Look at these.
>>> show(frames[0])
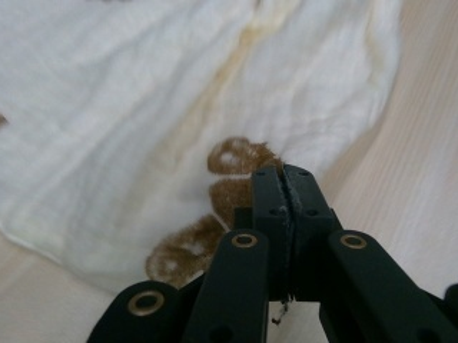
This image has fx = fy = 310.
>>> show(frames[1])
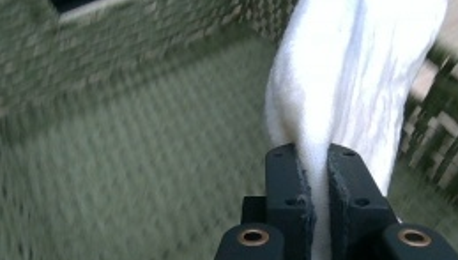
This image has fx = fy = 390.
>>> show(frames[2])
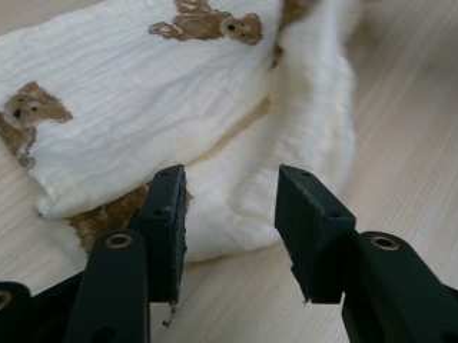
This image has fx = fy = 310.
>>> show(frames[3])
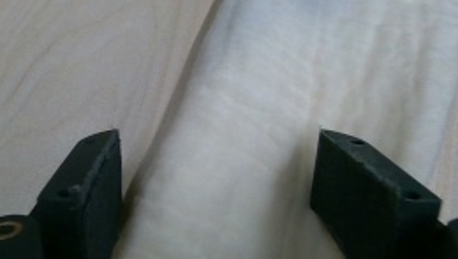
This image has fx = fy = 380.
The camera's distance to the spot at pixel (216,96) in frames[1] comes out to 36.0 cm.
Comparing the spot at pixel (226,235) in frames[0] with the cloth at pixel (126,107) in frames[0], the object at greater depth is the cloth at pixel (126,107) in frames[0].
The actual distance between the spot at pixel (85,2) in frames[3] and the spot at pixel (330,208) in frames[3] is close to 10.4 cm.
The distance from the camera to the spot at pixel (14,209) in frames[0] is 13.4 cm.
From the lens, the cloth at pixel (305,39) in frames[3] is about 13.6 cm away.
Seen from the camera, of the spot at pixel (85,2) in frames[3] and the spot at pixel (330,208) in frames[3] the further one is the spot at pixel (85,2) in frames[3].
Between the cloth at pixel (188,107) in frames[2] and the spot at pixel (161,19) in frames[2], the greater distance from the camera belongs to the spot at pixel (161,19) in frames[2].
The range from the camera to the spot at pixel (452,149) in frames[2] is 19.4 cm.
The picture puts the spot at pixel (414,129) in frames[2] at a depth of 19.9 cm.
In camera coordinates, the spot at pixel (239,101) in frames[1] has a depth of 35.4 cm.
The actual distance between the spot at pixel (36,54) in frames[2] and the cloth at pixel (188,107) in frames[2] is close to 10.8 cm.
